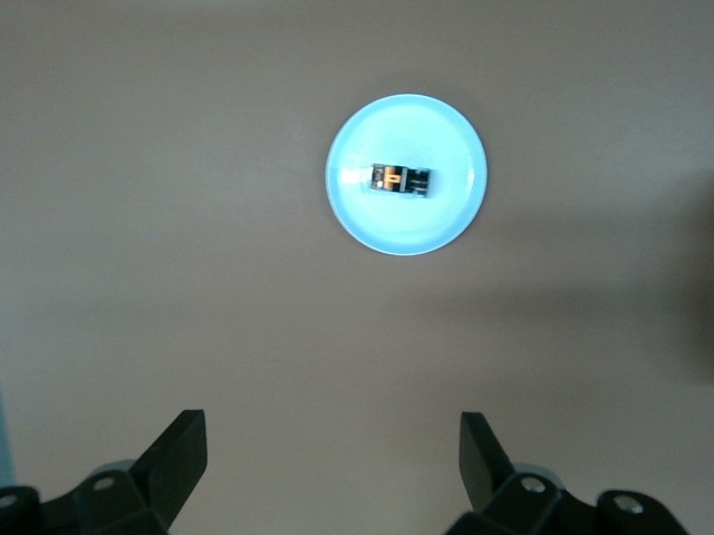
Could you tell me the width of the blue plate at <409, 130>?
approximately 18.8 cm
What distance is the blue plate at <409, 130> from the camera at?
approximately 50.5 cm
